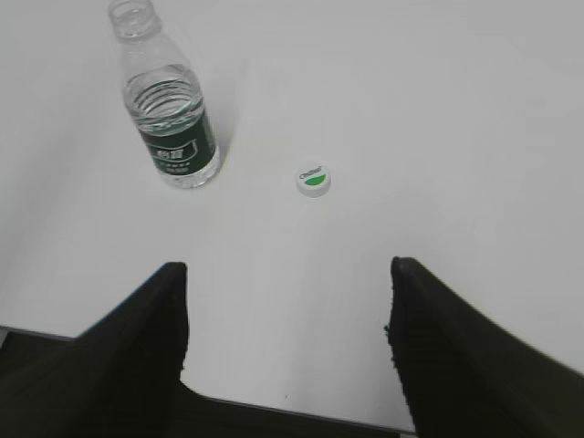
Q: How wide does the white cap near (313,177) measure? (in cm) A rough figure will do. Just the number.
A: 3
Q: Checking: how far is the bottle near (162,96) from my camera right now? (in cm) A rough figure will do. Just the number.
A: 33
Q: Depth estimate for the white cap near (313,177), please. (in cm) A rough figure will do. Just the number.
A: 40
